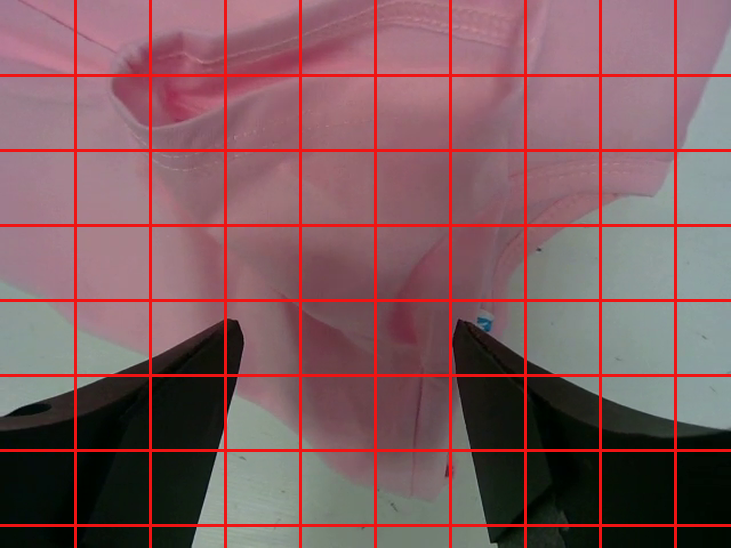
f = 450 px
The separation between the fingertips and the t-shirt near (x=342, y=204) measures 5.1cm.
